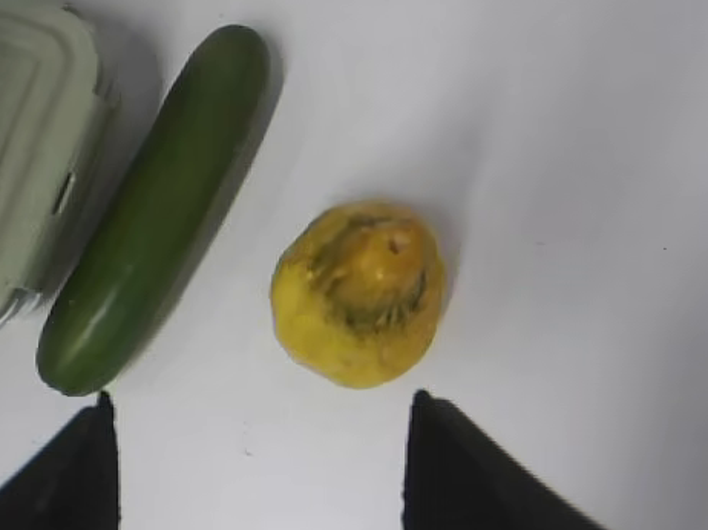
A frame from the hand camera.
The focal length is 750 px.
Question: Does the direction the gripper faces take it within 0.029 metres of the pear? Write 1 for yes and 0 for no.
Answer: 0

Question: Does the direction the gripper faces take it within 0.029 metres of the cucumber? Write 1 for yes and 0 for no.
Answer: 0

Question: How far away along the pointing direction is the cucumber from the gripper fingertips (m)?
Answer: 0.203 metres.

